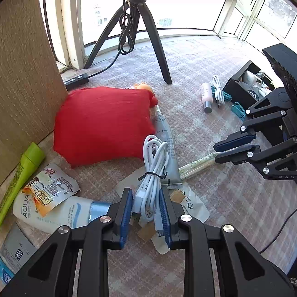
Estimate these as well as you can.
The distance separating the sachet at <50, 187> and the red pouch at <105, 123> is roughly 3.4 in.
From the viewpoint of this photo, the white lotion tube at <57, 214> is 3.9 in away.
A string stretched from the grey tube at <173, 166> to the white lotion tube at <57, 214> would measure 4.9 in.
